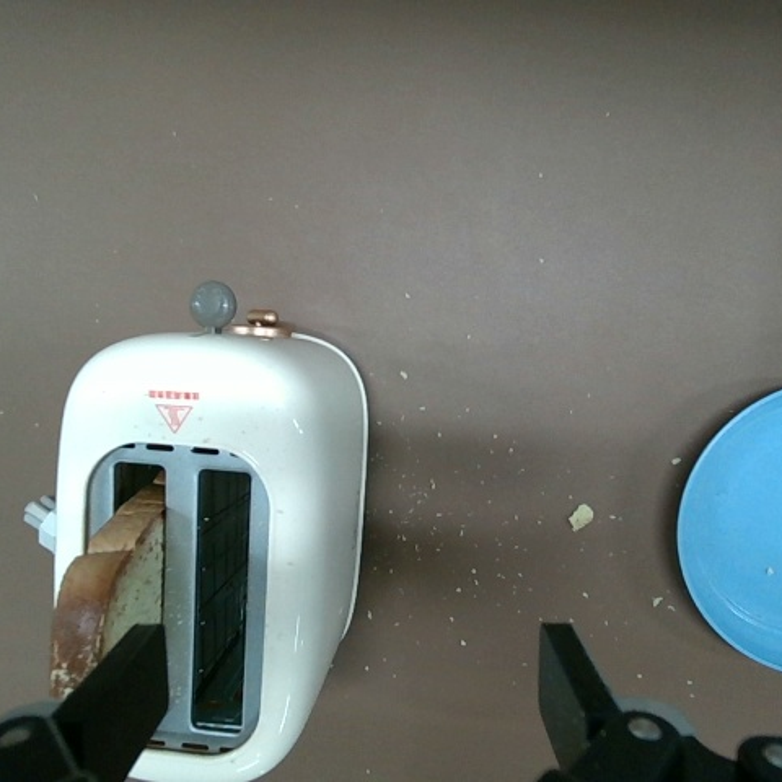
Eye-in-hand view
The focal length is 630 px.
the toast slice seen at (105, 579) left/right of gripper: Left.
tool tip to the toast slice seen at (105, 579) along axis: 8.3 cm.
